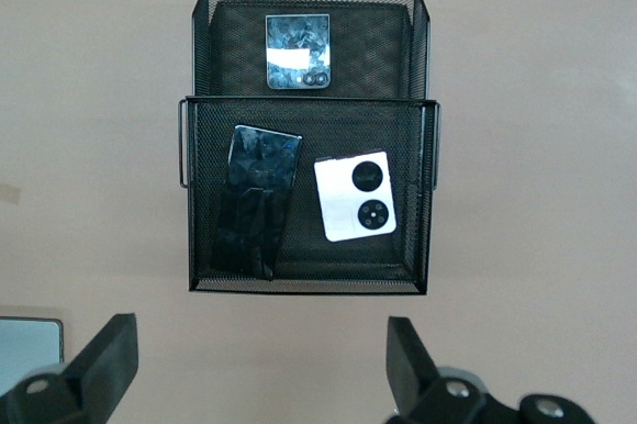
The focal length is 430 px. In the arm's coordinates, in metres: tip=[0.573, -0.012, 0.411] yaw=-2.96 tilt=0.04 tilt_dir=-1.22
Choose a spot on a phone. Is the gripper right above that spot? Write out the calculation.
Phone: pixel (263, 158)
Where the gripper would land: (282, 208)
Error right in the picture ≈ -0.019 m
Error up in the picture ≈ 0.051 m
Picture right, in the arm's axes = (cos(yaw), sin(yaw)) = (cos(-2.96), sin(-2.96)) = (-0.984, -0.181)
Picture up, in the arm's axes = (-sin(yaw), cos(yaw)) = (0.181, -0.984)
Move = error right · picture right + error up · picture up = -0.019 · (-0.984, -0.181) + 0.051 · (0.181, -0.984) = (0.028, -0.047) m
Goal = tip + move = (0.573, -0.012) + (0.028, -0.047) = (0.601, -0.059) m
Distance to move = √(0.028² + (-0.047)²) = 0.055 m
Lined up (within 0.02 m)? 0.055 ≥ 0.02, so no
